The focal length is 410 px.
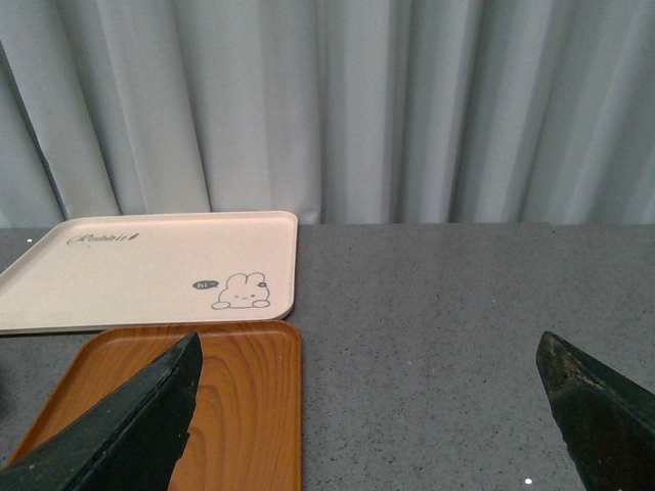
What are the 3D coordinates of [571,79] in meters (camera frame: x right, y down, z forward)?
(0.341, -0.240, 0.565)

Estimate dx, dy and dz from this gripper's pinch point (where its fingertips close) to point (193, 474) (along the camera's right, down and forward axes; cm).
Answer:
(-11.0, 14.7, 20.6)

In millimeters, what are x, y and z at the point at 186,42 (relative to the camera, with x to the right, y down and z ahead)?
(-184, -270, 525)

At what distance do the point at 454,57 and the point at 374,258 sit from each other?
28.9 centimetres

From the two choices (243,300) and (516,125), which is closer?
(243,300)

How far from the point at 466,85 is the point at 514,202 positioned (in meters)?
0.202

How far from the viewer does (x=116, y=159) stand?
611mm

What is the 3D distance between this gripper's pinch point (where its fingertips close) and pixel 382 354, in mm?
327

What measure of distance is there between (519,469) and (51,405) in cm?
39.5

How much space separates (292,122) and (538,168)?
38.9 centimetres

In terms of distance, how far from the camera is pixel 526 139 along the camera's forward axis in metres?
0.591

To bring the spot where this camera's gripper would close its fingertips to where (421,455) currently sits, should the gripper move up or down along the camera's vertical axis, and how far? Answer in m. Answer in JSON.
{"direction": "down", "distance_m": 0.140}

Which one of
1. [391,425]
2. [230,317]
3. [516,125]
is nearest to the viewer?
[391,425]

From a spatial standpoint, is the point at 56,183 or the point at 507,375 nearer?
the point at 507,375

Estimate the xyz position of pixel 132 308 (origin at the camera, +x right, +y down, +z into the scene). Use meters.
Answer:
(-0.232, 0.069, 0.481)

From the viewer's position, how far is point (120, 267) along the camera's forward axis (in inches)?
21.91

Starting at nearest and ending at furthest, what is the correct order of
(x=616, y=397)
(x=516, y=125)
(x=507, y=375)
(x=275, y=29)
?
1. (x=616, y=397)
2. (x=507, y=375)
3. (x=275, y=29)
4. (x=516, y=125)

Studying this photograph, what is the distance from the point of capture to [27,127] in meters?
0.568

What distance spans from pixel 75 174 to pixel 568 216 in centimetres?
76.1

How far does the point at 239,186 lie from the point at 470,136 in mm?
362

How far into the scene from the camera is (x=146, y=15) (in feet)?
1.598

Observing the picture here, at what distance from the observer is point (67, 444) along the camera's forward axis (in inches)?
2.53

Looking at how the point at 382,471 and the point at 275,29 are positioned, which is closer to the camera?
the point at 382,471

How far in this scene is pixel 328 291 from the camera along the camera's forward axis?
0.506 m

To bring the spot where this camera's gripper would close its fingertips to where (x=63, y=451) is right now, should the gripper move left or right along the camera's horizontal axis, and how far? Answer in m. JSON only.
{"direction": "left", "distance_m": 0.049}

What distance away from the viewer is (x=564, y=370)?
0.294 ft

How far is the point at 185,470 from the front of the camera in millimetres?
309
